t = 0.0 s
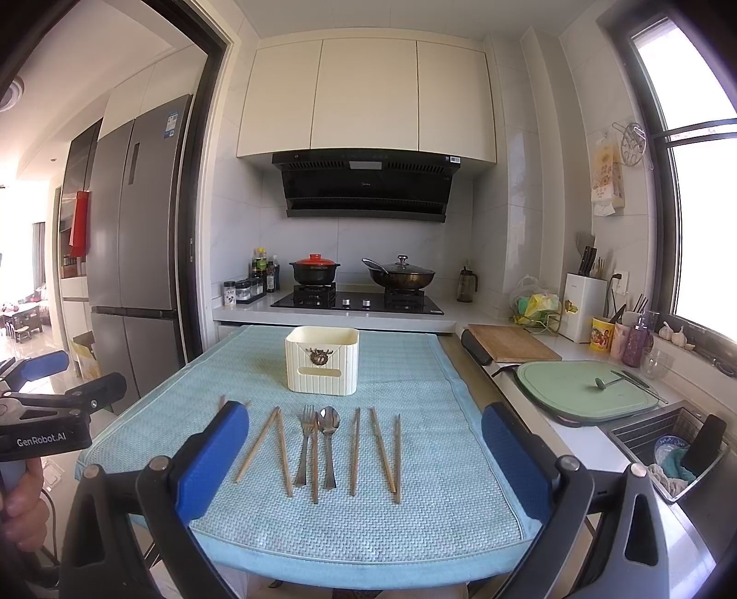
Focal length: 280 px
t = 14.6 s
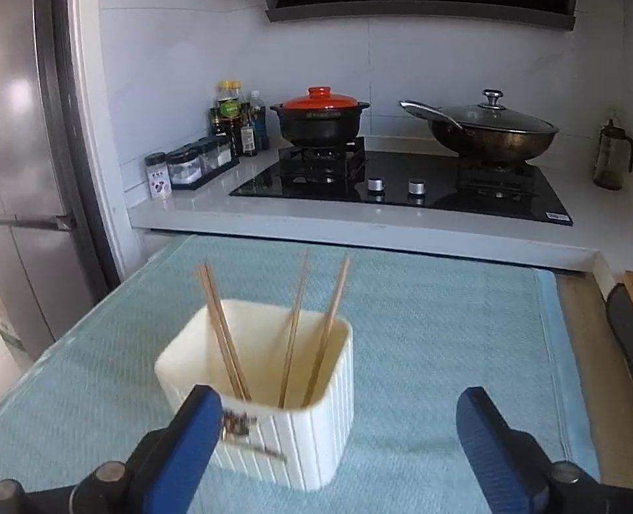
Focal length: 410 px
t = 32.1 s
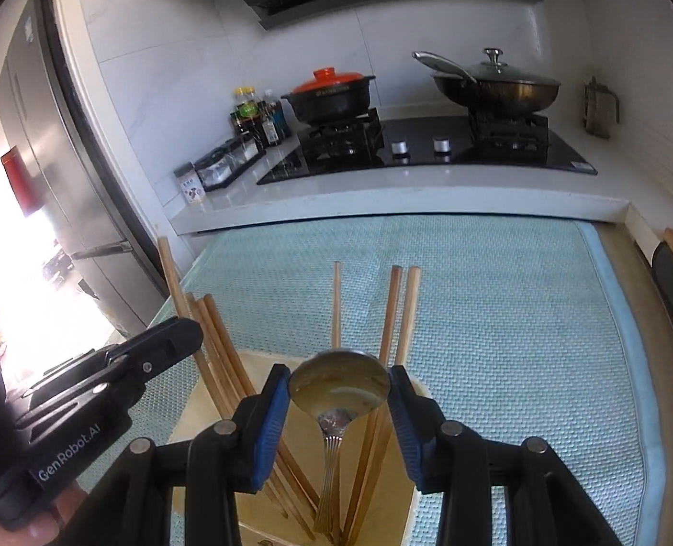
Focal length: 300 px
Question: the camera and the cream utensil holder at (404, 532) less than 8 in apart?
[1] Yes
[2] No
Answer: 1

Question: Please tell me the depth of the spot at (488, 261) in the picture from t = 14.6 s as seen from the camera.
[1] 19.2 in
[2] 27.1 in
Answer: 2

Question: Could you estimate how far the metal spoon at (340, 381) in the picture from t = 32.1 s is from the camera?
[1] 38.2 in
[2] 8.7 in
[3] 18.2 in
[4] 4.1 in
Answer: 4

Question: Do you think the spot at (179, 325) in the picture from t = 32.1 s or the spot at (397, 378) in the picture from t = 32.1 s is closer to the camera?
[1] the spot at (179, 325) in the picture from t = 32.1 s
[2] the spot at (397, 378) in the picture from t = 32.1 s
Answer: 2

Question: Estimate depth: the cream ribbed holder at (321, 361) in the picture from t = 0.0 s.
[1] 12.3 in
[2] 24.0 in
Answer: 2

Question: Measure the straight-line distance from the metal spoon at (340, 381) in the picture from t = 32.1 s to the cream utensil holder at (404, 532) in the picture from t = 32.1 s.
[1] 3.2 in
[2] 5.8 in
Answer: 1

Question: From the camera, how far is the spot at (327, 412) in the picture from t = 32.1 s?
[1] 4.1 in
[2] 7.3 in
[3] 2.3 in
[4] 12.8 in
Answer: 1

